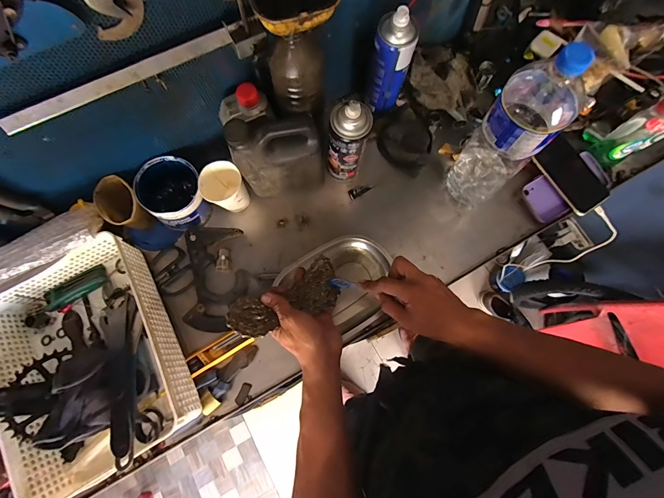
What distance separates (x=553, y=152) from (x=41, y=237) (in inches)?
33.32

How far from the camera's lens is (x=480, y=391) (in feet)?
1.25

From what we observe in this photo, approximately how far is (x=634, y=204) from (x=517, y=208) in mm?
595

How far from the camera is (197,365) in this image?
543 mm

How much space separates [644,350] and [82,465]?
1.26 m

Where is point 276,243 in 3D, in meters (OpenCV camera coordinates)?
(-0.104, -0.011, 0.607)

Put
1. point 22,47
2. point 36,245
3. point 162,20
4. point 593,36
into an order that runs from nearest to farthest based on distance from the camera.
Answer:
point 22,47, point 162,20, point 36,245, point 593,36

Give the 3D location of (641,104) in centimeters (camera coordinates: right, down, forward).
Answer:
(60.6, -28.3, 63.9)

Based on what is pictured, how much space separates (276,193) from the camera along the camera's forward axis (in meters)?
0.58

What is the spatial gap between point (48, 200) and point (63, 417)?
0.32 m

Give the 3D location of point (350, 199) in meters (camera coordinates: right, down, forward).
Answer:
(0.036, -0.095, 0.630)

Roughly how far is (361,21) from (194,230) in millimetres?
449

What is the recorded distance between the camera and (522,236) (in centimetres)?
60.5

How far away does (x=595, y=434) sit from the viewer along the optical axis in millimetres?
239

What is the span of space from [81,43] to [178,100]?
13.4 centimetres

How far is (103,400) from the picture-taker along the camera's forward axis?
468 millimetres

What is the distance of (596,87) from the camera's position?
550 mm

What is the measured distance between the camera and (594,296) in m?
0.98

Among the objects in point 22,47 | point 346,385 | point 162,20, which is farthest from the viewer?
point 346,385

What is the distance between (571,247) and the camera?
1.17m

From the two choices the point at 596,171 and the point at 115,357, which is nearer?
the point at 115,357

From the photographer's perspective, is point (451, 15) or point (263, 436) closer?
point (451, 15)

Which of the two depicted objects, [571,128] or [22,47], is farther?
[571,128]
